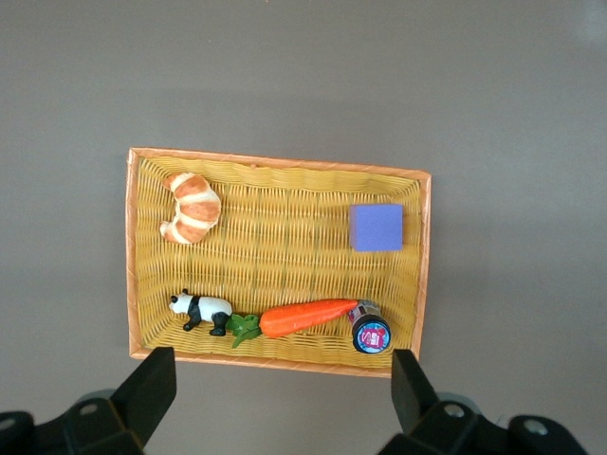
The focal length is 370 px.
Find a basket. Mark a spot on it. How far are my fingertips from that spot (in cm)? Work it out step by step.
Where the fingertips would meet: at (283, 370), depth ≈ 16.4 cm
Basket: at (277, 248), depth ≈ 54.4 cm
Forward = object depth - fingertip depth = 54.4 - 16.4 = 38.0 cm
Right of the fingertips ≈ -3.3 cm
Down from the fingertips ≈ -3.7 cm
Total distance = √(forward² + right² + down²) = √(38.0² + (-3.3)² + (-3.7)²) = 38.3 cm
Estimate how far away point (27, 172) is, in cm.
53.3
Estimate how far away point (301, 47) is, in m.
0.520
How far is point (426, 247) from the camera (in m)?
0.483
